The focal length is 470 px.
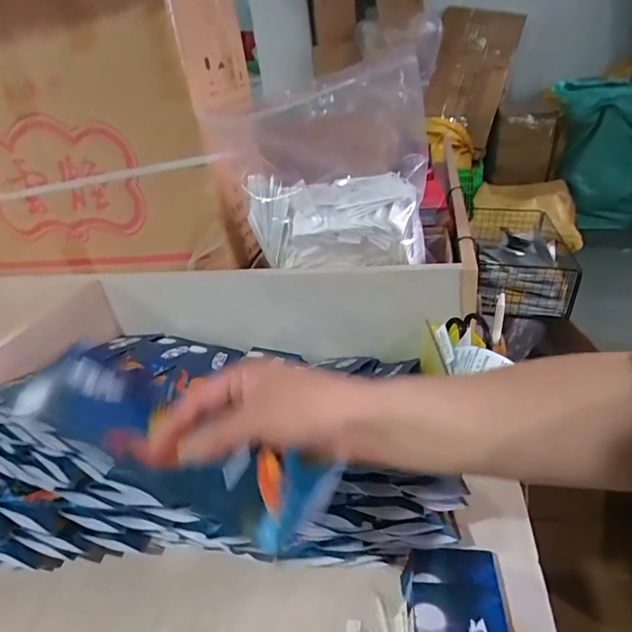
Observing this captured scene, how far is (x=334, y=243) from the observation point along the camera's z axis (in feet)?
2.023

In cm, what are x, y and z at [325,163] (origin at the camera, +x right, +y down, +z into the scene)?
(1.2, -20.4, 63.2)

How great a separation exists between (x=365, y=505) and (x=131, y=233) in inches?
20.03

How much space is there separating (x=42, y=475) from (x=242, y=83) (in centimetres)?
58.5

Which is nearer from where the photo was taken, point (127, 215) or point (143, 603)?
point (143, 603)

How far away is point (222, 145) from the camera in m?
0.648

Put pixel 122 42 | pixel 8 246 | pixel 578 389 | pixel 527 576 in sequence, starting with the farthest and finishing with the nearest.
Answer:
pixel 8 246, pixel 122 42, pixel 527 576, pixel 578 389

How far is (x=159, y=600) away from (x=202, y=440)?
0.308 metres

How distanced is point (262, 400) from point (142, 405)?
0.107 m

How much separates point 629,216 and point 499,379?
2.479 metres

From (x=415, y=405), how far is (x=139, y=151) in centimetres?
53.5

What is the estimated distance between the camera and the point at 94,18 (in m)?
0.556

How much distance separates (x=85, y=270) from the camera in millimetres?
734

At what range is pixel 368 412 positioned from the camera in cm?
30.0

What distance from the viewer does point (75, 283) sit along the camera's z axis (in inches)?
29.00

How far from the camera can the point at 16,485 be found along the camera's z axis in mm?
500

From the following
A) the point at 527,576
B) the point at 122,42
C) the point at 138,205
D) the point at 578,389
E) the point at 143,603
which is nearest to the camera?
the point at 578,389

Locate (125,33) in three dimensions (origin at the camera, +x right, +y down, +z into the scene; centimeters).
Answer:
(-22.6, -33.5, 56.0)

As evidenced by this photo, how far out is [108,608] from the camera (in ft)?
1.645

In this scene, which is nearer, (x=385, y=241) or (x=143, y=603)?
(x=143, y=603)

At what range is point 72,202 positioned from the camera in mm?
680

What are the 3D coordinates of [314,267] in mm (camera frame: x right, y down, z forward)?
(-2, -65, 641)

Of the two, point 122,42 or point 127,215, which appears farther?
point 127,215
